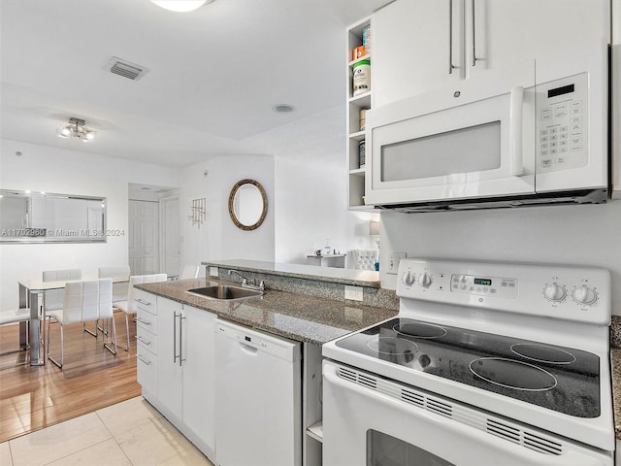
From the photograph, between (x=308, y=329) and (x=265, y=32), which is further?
(x=265, y=32)

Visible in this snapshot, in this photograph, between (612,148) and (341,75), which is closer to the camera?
(612,148)

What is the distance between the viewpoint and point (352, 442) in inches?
40.8

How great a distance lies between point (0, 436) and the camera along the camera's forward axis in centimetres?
204

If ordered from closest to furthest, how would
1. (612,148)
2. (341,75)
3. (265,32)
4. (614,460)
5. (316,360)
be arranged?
(614,460) < (612,148) < (316,360) < (265,32) < (341,75)

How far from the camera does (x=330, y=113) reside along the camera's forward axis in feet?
11.4

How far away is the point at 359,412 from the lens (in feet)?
3.34

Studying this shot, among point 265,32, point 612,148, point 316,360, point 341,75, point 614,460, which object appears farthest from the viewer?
point 341,75

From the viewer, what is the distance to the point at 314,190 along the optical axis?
6.16 m

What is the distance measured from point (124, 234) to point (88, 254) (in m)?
0.58

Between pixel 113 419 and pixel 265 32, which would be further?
pixel 113 419

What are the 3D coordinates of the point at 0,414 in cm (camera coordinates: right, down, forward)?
(-209, 122, 228)

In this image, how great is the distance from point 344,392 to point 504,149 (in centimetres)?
88

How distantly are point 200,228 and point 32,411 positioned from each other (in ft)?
12.1

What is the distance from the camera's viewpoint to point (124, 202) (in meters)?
5.40

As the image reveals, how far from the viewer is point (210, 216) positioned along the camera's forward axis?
5.59 metres

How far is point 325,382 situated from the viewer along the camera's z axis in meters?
1.11

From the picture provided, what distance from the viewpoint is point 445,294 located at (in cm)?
134

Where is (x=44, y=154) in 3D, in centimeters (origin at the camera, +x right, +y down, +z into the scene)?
(-365, -107, 464)

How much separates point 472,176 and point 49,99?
12.0ft

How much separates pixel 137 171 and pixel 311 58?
469 cm

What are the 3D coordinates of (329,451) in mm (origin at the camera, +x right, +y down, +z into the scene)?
(62, 714, 1104)

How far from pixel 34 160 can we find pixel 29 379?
3.13m
